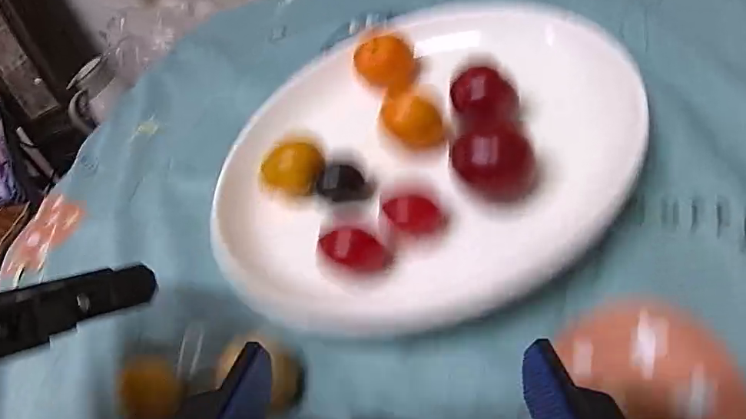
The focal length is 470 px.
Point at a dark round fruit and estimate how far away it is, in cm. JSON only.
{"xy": [339, 183], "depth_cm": 25.4}
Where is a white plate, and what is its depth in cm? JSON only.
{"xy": [579, 82], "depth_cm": 25.2}
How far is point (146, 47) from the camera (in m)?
1.05
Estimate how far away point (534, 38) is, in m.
0.29
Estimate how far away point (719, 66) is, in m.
0.23
